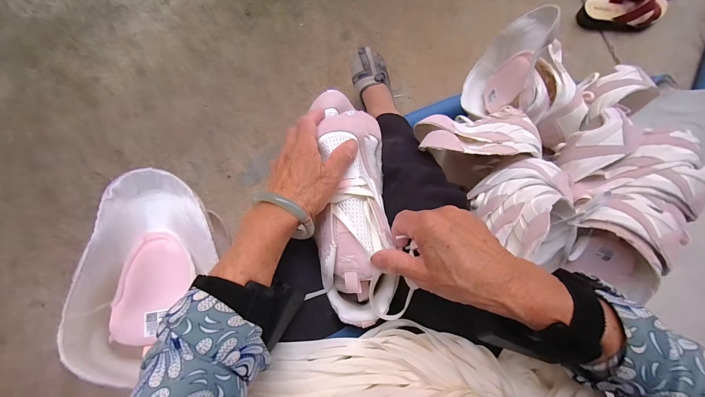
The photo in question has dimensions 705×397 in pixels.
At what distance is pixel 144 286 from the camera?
0.325m

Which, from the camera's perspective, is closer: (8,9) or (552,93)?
(552,93)

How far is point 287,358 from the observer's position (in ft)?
0.964

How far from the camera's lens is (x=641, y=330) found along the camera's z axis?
0.647ft

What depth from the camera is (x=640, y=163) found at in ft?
1.632

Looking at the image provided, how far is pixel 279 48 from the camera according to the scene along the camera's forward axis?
825mm

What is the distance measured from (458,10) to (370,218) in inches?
32.79

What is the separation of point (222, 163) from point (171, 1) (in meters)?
0.525

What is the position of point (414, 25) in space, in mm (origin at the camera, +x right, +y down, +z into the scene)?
(180, -501, 862)

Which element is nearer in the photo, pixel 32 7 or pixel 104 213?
pixel 104 213

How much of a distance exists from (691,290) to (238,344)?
1.048 meters

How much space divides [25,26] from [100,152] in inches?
18.82

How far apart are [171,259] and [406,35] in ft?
2.721

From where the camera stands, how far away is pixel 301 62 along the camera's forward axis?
81.7 cm

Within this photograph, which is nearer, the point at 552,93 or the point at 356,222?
the point at 356,222

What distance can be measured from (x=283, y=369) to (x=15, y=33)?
4.083ft

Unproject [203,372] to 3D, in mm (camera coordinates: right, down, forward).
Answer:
(-97, 114, 194)

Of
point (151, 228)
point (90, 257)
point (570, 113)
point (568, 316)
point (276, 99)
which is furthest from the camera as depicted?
point (276, 99)

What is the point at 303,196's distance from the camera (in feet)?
0.913

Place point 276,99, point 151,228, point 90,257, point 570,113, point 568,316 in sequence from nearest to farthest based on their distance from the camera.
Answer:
1. point 568,316
2. point 90,257
3. point 151,228
4. point 570,113
5. point 276,99

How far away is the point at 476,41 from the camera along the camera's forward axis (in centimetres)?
85.4

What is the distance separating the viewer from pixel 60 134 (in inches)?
30.74

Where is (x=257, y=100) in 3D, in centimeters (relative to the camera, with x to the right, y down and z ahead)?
(-25.3, -26.2, 79.5)
